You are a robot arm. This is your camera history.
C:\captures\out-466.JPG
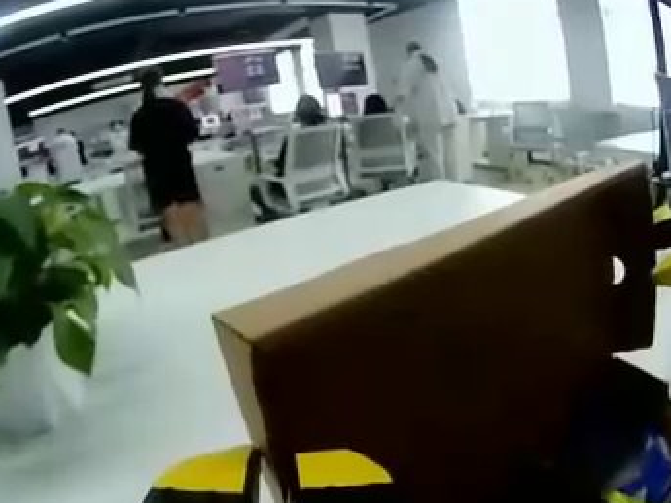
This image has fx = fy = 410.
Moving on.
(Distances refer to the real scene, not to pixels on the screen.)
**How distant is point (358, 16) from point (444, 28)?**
Approx. 5.0 ft.

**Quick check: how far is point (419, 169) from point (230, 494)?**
Approx. 13.3 ft.

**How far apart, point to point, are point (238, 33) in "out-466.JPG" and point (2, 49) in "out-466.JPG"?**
Approx. 12.1 ft.

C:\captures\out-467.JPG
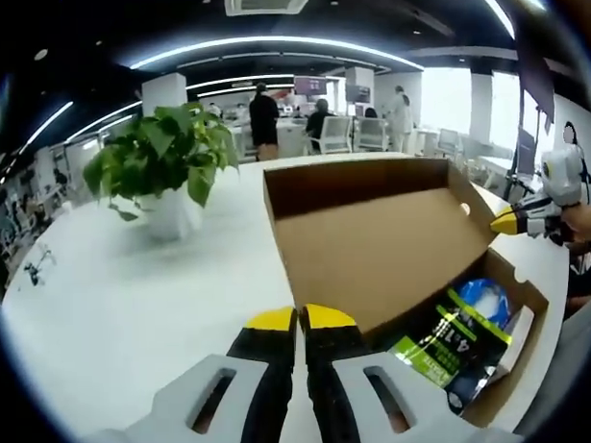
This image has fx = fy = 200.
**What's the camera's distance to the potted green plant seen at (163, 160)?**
Approx. 1.0 ft.

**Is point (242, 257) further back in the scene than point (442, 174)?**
Yes.

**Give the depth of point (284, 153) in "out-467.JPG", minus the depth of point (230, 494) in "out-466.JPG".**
9.3 ft.

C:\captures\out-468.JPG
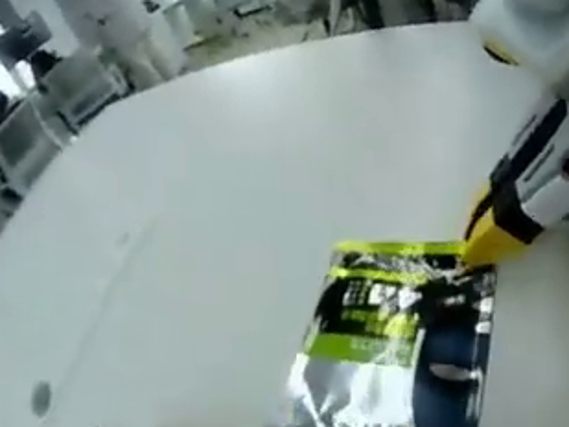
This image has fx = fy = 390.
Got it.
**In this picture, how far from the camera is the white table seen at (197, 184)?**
Approx. 1.5 ft.

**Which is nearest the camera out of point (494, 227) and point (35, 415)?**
Point (494, 227).

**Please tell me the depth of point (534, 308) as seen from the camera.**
Approx. 0.7 ft.

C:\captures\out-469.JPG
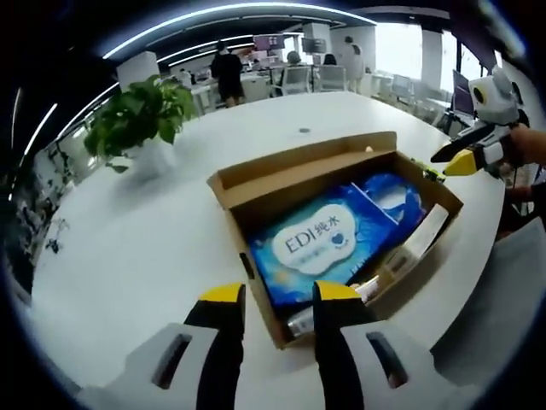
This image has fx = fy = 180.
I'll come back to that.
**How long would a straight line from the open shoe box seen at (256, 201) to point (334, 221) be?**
Approx. 0.3 ft.

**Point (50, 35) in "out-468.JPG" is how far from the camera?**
Approx. 9.6 ft.

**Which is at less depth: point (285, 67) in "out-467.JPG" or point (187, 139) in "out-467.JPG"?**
Point (187, 139) in "out-467.JPG".

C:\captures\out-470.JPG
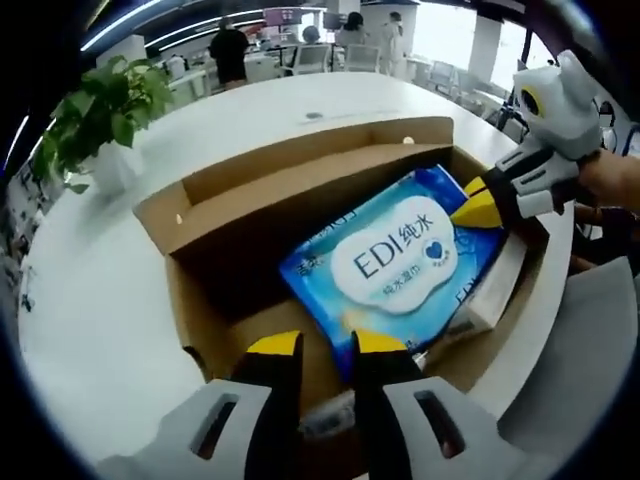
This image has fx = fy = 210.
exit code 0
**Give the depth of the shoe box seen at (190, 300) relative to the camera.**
Approx. 0.3 ft.

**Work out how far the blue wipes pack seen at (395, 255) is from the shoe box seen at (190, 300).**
Approx. 0.5 ft.

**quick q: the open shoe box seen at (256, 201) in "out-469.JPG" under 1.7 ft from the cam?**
Yes.

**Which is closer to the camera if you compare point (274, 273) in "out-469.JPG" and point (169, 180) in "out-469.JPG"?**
Point (274, 273) in "out-469.JPG".

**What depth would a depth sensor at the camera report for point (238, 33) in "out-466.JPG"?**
Approx. 19.3 ft.

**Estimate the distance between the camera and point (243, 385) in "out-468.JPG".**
Approx. 0.8 ft.

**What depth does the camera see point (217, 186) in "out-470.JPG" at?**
Approx. 0.8 ft.

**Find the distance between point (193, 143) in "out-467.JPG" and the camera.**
Approx. 1.1 ft.

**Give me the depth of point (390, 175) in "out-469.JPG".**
Approx. 0.8 ft.

